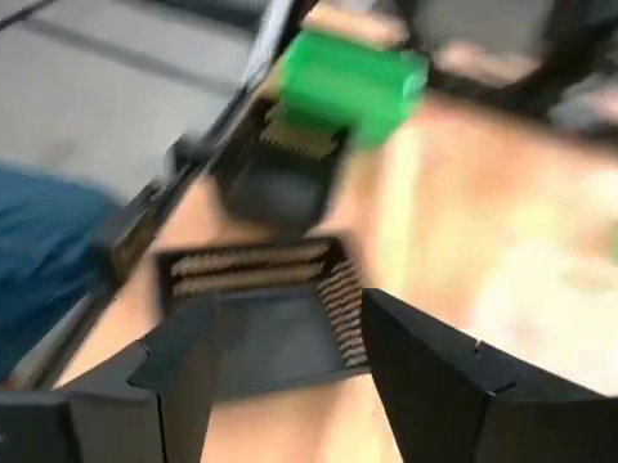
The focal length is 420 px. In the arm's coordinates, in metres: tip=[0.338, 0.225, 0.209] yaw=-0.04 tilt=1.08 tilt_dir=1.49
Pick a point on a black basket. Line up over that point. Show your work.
Black basket: at (262, 309)
Where the gripper would land: below the picture
Error right in the picture ≈ 0.015 m
Error up in the picture ≈ 0.117 m
Picture right, in the arm's axes = (cos(yaw), sin(yaw)) = (cos(-0.04), sin(-0.04)) = (0.999, -0.040)
Picture up, in the arm's axes = (-sin(yaw), cos(yaw)) = (0.040, 0.999)
Move = error right * picture right + error up * picture up = 0.015 * (0.999, -0.040) + 0.117 * (0.040, 0.999) = (0.020, 0.116) m
New position = tip + move = (0.338, 0.225) + (0.020, 0.116) = (0.358, 0.341) m
Distance to move = sqrt(0.020^2 + 0.116^2) = 0.118 m
Lined up before the move (within 0.02 m)? 0.118 >= 0.02, so no
